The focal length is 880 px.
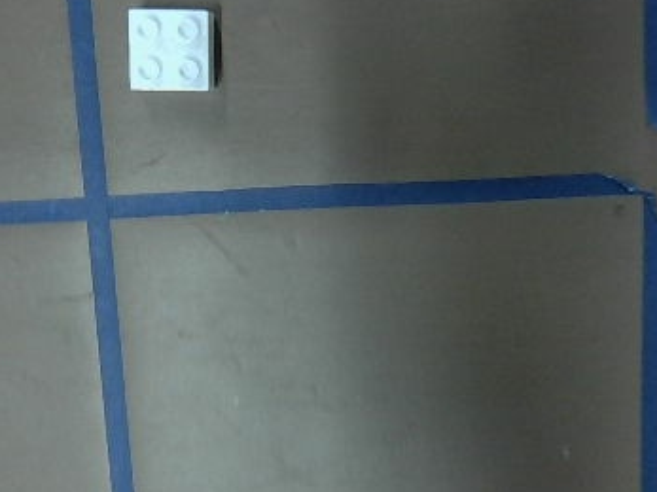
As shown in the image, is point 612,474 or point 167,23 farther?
point 612,474

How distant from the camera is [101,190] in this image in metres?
0.38

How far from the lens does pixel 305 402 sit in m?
0.40

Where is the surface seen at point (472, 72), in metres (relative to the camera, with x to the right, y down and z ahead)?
(0.061, -0.073, 0.368)

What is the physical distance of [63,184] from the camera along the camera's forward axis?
38.0 centimetres

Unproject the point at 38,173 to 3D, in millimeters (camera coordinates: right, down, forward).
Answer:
(-125, -32, 380)

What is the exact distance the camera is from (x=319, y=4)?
1.194 feet

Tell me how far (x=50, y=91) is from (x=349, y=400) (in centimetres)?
18.8

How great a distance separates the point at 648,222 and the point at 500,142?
0.07 metres

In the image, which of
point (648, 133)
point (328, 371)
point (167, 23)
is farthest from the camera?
point (328, 371)

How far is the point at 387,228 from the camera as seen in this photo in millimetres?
382

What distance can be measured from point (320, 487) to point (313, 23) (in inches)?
8.20

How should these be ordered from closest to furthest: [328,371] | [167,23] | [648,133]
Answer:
[167,23], [648,133], [328,371]

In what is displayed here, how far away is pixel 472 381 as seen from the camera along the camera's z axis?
396 millimetres

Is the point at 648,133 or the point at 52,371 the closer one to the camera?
the point at 648,133

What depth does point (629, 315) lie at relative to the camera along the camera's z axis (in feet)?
1.27

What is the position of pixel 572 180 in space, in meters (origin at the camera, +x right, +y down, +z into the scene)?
(0.105, -0.028, 0.377)

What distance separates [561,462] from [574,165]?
13.6cm

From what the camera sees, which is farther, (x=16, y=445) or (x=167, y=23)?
(x=16, y=445)

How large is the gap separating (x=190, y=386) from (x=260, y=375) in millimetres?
32

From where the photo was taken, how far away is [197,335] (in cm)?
39.3

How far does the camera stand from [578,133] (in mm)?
373
